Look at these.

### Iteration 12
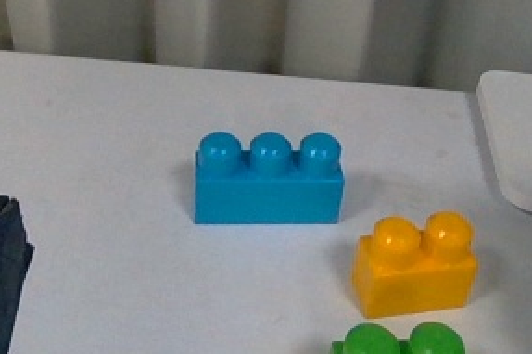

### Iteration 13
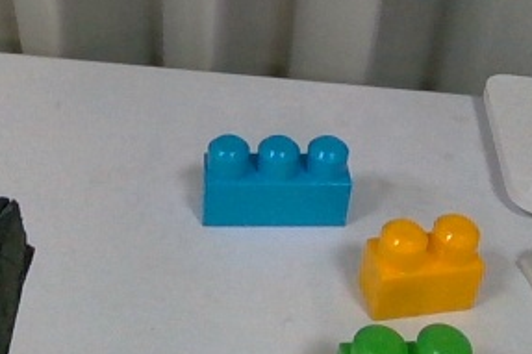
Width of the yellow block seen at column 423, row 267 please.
~7.3 cm

